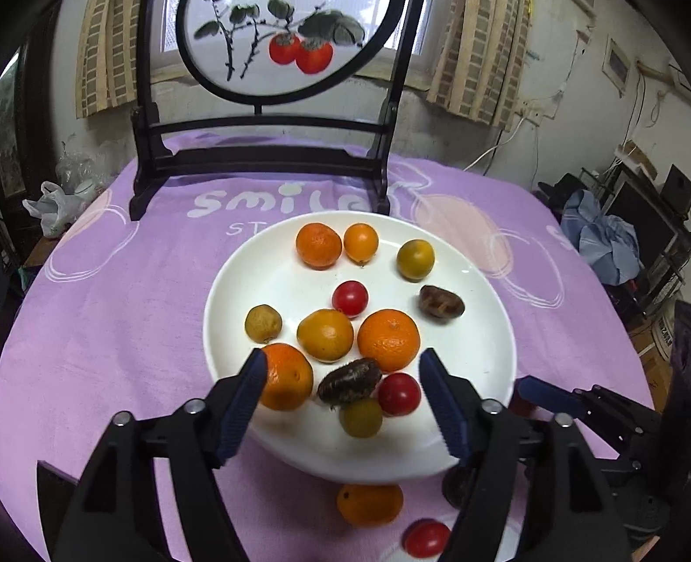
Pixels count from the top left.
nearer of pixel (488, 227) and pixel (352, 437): pixel (352, 437)
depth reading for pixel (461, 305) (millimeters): 220
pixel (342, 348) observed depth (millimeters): 176
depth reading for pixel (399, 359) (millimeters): 175
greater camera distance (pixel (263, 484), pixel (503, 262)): pixel (503, 262)
